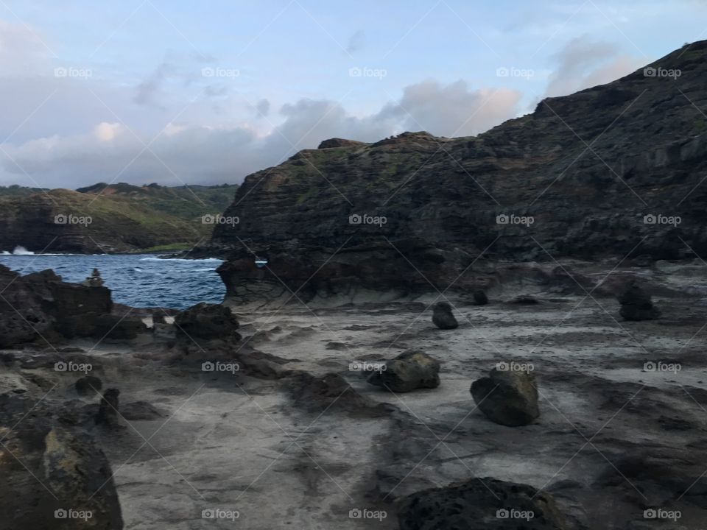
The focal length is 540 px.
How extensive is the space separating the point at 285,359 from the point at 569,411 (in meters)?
9.47

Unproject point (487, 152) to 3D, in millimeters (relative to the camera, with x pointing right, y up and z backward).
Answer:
(15366, 12924, -61688)

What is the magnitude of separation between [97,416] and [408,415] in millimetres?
6854

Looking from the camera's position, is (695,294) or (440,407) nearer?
(440,407)

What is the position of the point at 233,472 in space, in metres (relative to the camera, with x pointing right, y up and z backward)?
(-2.12, -3.68, -9.54)

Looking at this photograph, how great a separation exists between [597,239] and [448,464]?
122ft

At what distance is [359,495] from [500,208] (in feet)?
156

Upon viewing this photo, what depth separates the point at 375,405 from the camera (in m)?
13.0

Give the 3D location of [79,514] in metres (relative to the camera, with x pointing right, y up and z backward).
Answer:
(-3.16, -2.87, -6.21)

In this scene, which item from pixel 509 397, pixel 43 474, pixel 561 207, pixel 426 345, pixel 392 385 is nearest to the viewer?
pixel 43 474

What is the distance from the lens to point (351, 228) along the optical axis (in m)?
70.8

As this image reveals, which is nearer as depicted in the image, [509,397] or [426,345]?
[509,397]

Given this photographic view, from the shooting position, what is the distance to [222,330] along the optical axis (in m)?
20.1

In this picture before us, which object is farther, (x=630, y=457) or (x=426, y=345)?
(x=426, y=345)

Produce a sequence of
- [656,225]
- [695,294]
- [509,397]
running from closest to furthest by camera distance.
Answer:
[509,397] → [695,294] → [656,225]

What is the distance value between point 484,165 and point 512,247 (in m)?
14.5

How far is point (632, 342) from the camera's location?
18.2 m

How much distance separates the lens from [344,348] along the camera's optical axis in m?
20.0

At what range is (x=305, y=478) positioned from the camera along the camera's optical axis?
9320 millimetres

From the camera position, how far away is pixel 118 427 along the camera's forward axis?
1152 cm

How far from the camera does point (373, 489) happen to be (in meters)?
8.82

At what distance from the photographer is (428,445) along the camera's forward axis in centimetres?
1047

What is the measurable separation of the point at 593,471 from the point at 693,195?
3602cm
